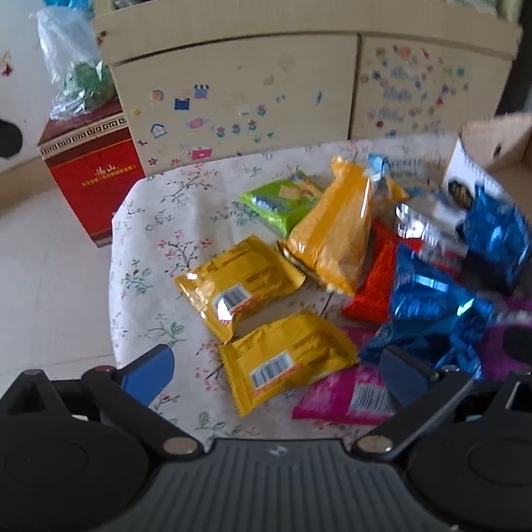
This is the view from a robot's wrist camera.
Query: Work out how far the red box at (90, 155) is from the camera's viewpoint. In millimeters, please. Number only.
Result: 496
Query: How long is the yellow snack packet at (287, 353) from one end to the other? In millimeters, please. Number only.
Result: 82
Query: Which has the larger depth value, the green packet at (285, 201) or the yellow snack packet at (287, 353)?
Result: green packet
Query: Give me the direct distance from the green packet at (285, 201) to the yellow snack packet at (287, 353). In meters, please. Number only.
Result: 0.159
